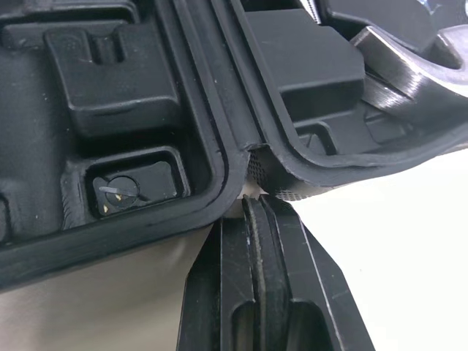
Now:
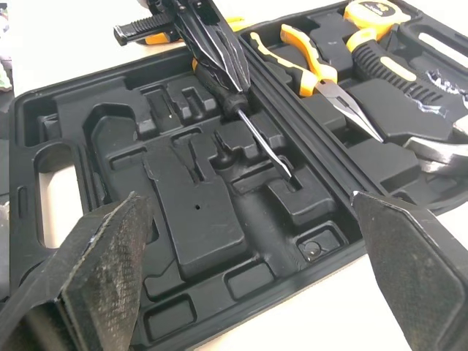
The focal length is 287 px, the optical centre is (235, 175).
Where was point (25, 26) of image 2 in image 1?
out of view
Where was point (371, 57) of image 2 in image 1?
out of view
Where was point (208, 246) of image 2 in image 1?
out of view
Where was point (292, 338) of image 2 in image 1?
out of view
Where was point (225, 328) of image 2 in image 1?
out of view
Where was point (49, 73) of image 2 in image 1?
out of view
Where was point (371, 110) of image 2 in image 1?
out of view
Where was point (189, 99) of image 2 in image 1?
out of view
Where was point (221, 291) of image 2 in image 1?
out of view
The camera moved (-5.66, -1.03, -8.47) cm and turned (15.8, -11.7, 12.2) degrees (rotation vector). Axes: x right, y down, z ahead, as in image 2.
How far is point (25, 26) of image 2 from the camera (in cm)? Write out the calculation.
Same point in image 1: out of view, so can't triangulate
Depth ≈ 35.7 cm
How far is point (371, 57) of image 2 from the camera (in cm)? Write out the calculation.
Same point in image 1: out of view, so can't triangulate
Depth ≈ 24.1 cm
